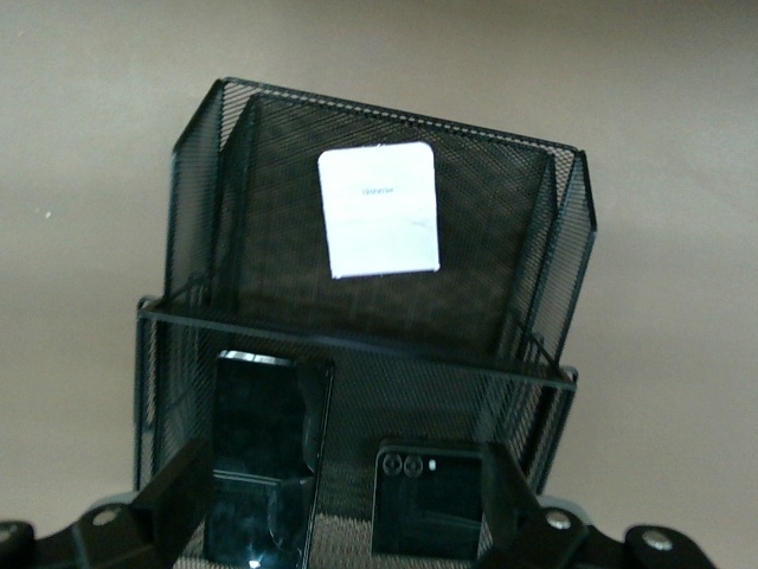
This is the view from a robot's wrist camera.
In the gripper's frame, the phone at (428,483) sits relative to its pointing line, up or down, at 0.078 m down.
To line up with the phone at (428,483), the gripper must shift right.
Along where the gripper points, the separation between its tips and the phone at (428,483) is 0.115 m.
